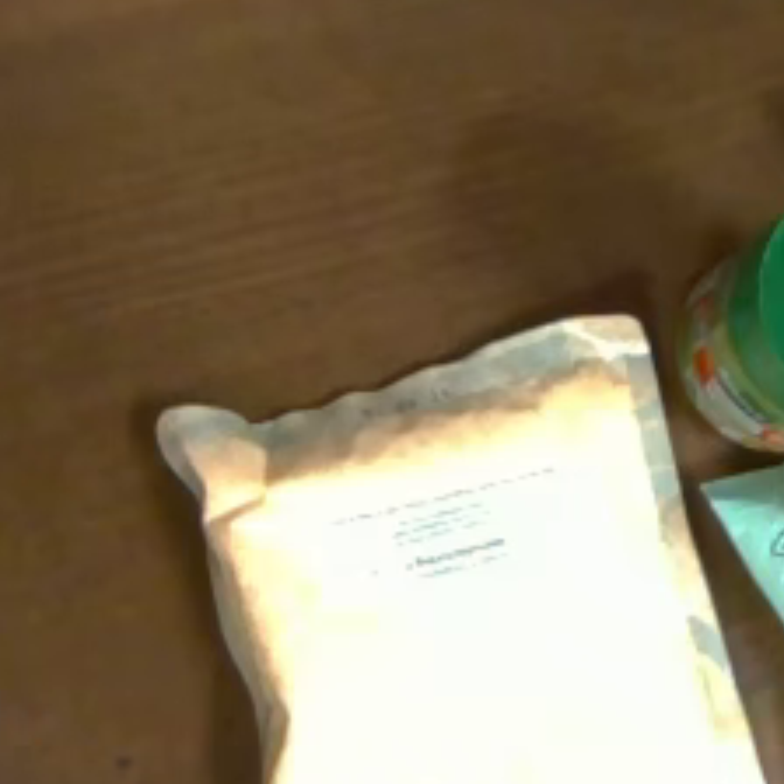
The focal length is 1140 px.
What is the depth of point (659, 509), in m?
0.345
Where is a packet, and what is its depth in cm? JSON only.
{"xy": [456, 568], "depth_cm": 32.5}
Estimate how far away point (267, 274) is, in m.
0.362
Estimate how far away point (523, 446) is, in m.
0.337
